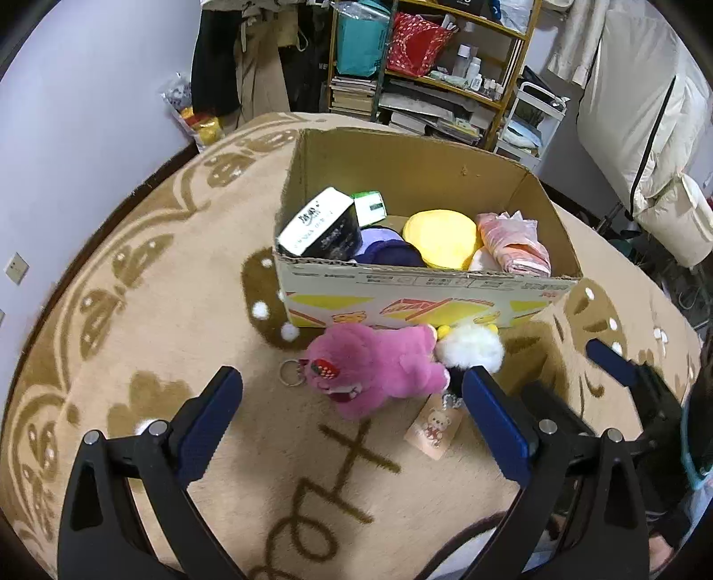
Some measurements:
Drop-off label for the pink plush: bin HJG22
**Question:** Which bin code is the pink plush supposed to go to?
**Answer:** The pink plush goes to bin HJG22.

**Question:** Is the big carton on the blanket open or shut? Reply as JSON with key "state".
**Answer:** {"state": "open"}

**Question:** Estimate the camera's range to the pink plush bear seen at 379,363. Answer in a sentence.
**Answer:** The distance from the camera to the pink plush bear seen at 379,363 comes out to 19.6 cm.

**Question:** does the white fluffy toy seen at 472,350 exceed 50 cm in distance from the camera
**Answer:** no

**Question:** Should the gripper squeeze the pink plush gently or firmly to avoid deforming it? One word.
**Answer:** Gently

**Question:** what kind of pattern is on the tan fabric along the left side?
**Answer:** Brown floral swirls

